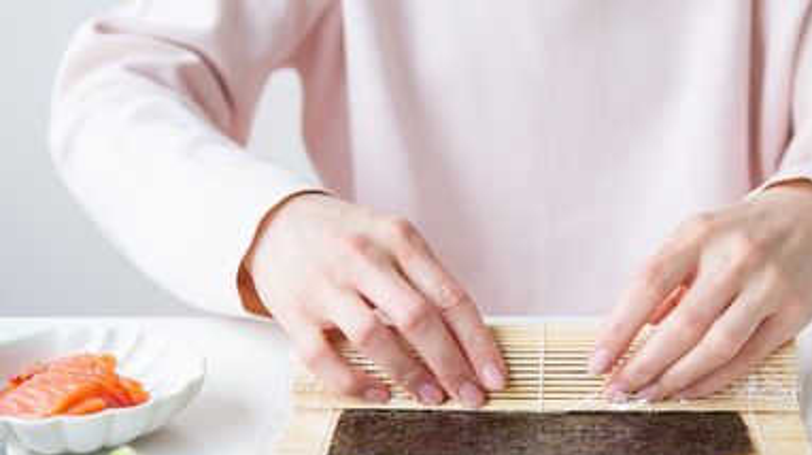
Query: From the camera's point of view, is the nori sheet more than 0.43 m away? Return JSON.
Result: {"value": true}
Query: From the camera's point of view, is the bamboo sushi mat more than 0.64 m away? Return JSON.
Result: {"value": true}
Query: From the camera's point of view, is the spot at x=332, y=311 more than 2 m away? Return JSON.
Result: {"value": false}
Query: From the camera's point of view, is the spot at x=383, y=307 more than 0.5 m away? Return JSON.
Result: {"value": true}
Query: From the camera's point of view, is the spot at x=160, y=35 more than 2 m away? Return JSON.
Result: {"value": false}
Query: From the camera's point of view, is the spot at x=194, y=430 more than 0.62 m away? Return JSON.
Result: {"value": true}
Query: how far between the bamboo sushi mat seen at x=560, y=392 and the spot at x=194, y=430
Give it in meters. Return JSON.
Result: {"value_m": 0.186}
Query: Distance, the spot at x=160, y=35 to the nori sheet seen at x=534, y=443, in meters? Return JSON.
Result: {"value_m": 0.454}
